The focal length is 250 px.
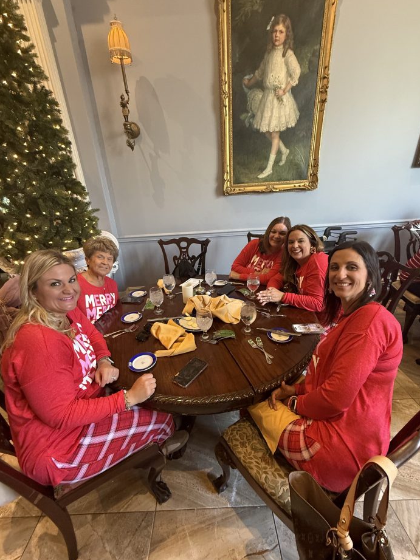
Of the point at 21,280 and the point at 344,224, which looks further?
the point at 344,224

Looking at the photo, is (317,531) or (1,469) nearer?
(317,531)

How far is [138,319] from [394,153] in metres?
3.55

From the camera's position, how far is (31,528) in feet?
4.27

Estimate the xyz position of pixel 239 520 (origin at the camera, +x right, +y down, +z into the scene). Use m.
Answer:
(0.16, 1.27, 1.30)

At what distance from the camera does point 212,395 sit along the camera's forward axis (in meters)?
1.03

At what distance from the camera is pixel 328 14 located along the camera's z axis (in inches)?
101

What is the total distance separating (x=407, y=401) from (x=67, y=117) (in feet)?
13.4

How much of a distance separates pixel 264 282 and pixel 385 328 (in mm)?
1295

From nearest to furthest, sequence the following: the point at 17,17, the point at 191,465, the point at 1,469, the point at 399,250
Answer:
the point at 1,469 < the point at 191,465 < the point at 17,17 < the point at 399,250

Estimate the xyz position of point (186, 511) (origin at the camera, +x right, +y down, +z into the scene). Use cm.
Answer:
(-13, 126, 133)

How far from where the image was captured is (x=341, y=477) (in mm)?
926

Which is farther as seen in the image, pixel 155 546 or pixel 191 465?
pixel 191 465

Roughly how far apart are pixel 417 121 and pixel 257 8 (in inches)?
84.5

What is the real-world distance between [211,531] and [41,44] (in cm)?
396

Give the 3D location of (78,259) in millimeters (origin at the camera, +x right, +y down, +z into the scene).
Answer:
(-1377, -213, 2658)

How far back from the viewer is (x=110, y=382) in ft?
3.84

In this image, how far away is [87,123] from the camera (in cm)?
273

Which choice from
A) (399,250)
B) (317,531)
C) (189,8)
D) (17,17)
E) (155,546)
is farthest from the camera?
(399,250)

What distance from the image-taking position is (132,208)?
3.20 metres

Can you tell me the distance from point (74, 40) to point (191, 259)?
7.82ft

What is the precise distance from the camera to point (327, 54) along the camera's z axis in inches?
105

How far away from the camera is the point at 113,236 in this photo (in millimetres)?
2985
